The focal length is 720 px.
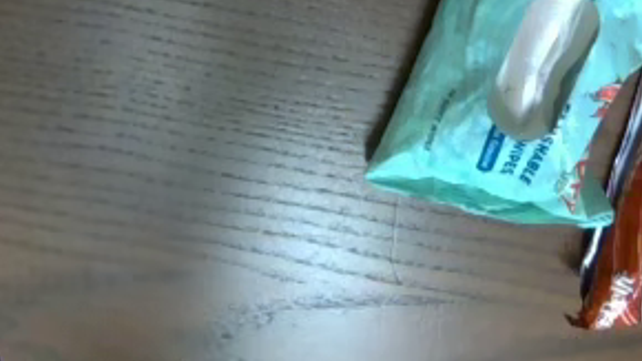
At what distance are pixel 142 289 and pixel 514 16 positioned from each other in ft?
0.57

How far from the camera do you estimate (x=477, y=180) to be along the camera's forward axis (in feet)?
0.70

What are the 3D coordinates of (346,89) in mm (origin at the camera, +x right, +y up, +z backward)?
(9, 30, -235)

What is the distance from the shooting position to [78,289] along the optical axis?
11.02 inches

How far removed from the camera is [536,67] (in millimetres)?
189

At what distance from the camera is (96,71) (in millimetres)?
232

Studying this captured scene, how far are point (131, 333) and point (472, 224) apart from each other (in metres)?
0.14

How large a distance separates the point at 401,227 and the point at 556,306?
7.5cm

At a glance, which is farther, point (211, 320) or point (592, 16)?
point (211, 320)

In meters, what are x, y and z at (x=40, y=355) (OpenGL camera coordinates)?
(-0.112, -0.070, -0.298)

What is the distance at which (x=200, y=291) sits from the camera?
0.28m

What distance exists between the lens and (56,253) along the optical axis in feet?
0.89

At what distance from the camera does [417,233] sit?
266 mm

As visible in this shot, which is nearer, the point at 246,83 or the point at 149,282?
the point at 246,83

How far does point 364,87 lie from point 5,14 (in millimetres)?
114

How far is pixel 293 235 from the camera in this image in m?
0.27

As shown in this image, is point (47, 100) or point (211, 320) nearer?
point (47, 100)

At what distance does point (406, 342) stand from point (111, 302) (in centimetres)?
11.7

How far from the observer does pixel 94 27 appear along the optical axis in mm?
224

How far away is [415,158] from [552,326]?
0.12 meters

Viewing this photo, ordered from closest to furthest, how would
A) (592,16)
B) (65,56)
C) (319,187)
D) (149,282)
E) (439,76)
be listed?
(592,16) → (439,76) → (65,56) → (319,187) → (149,282)

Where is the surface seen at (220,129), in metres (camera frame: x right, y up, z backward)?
(-0.034, 0.017, -0.243)

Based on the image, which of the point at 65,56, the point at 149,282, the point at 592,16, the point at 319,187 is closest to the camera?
the point at 592,16
